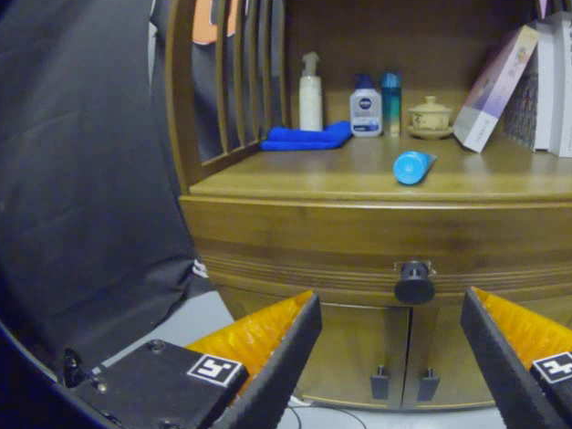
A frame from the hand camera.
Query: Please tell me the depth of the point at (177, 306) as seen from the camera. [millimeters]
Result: 1185 millimeters.
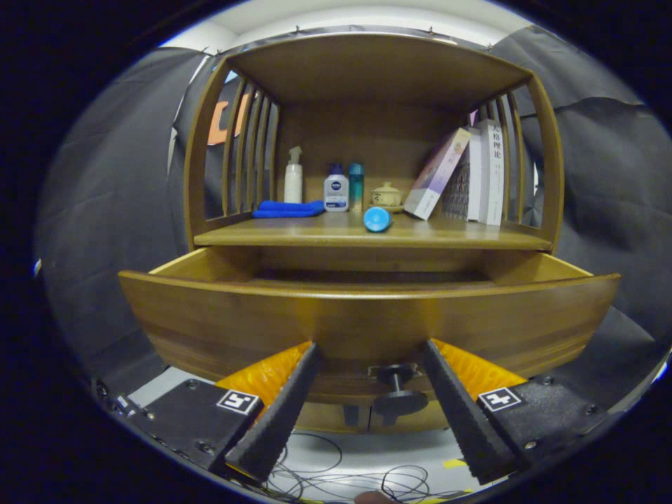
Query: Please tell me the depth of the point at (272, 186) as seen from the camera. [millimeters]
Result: 562 millimeters.
